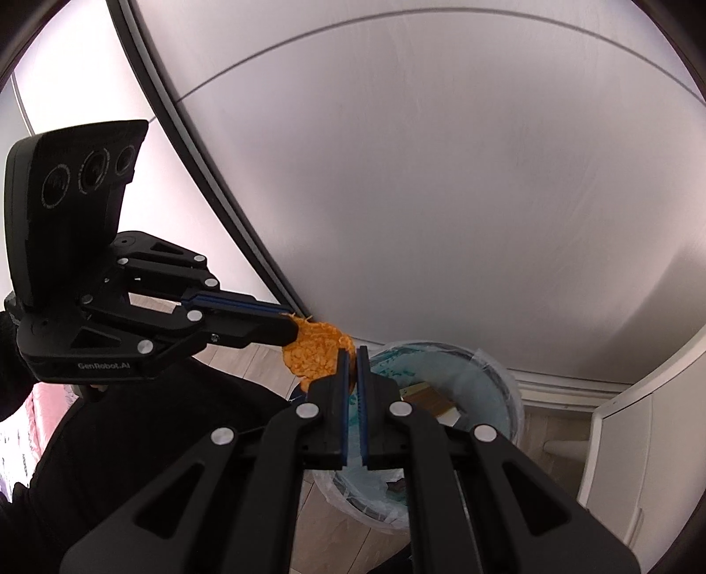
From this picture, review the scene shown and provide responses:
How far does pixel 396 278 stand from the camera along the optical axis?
35.7 cm

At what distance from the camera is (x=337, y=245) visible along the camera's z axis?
0.348 m

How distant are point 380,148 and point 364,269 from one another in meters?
0.185

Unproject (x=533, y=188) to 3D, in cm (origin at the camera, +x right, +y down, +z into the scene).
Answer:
(14.8, -8.9, 17.3)

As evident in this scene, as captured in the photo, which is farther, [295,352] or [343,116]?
[343,116]

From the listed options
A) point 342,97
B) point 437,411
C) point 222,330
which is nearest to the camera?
point 222,330

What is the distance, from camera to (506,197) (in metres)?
0.193

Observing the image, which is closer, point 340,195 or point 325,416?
point 325,416

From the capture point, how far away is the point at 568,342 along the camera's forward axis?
298 millimetres

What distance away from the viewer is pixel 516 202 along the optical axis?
191 millimetres

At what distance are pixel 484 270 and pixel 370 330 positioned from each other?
30.7 cm

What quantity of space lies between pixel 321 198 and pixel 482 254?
18.5 centimetres

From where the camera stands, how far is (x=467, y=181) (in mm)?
199

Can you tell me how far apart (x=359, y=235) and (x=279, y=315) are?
20.5 cm

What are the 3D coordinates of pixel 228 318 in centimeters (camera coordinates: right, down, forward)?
(-5.9, 1.0, 12.0)

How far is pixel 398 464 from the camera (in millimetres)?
68

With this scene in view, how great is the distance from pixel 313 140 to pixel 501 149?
0.166 metres

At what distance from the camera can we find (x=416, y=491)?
0.162 ft

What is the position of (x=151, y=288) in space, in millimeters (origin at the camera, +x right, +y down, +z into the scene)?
(-109, -5, 117)

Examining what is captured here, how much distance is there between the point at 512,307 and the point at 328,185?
264 mm

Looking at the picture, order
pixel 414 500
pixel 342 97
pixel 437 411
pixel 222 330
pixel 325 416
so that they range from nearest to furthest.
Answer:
pixel 414 500 < pixel 325 416 < pixel 222 330 < pixel 342 97 < pixel 437 411

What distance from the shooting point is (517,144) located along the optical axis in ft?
0.495
